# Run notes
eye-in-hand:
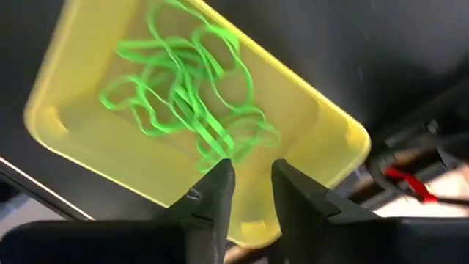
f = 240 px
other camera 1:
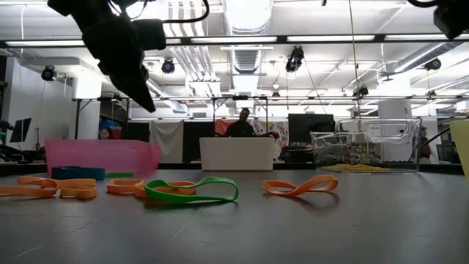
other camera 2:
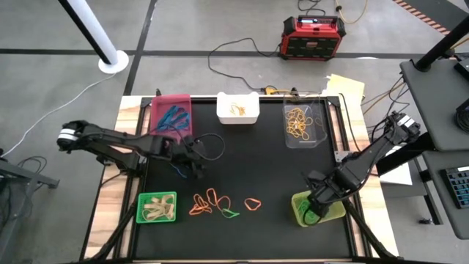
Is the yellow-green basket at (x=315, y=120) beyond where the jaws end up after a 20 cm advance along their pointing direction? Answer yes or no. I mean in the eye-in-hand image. No
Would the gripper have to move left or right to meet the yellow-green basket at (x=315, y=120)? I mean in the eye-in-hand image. Right
